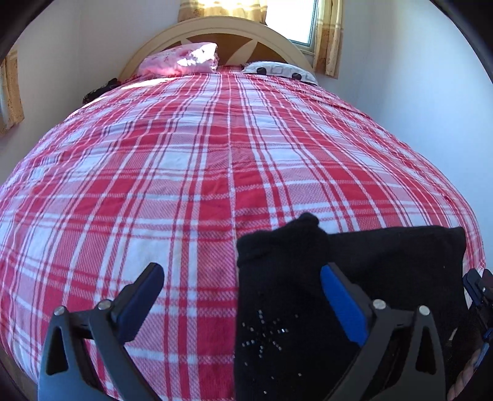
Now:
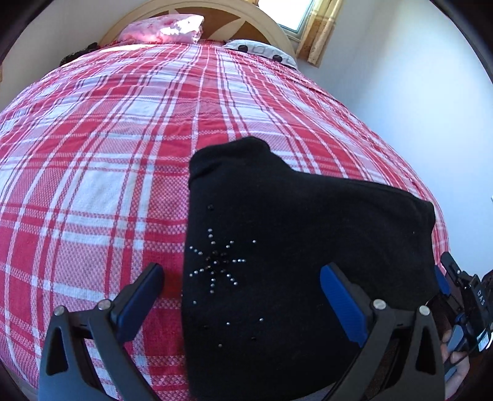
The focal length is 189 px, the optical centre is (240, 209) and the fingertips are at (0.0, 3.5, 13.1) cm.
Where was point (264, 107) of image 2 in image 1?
[295, 145]
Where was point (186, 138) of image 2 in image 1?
[224, 197]
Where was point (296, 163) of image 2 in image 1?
[333, 215]
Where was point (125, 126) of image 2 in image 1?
[161, 185]
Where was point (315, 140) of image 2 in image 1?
[349, 179]
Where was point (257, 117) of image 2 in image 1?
[291, 161]
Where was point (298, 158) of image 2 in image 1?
[334, 208]
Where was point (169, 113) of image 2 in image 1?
[202, 166]
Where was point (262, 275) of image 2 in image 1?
[303, 338]
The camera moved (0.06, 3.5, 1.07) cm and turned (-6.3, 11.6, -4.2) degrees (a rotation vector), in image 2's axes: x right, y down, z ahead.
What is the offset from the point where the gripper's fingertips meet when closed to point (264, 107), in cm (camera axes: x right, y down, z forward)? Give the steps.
Match in image 1: (295, 145)
Lens distortion: too large to triangulate
Depth by eye ≈ 27.4 cm
Right of the camera ≈ 3.9 cm
Down from the camera ≈ -16.6 cm
Offset = (right, down, depth) - fingertips = (3.9, -16.6, 27.4) - (0.0, 3.5, 13.1) = (3.9, -20.1, 14.3) cm
Would the fingertips close on that exact spot? no
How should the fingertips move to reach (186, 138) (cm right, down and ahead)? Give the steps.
Match in image 1: (224, 197)
Lens distortion: too large to triangulate
Depth by eye ≈ 17.8 cm
Right of the camera ≈ -5.5 cm
Down from the camera ≈ -7.2 cm
Offset = (right, down, depth) - fingertips = (-5.5, -7.2, 17.8) - (0.0, 3.5, 13.1) = (-5.5, -10.7, 4.7) cm
Would the fingertips close on that exact spot? no
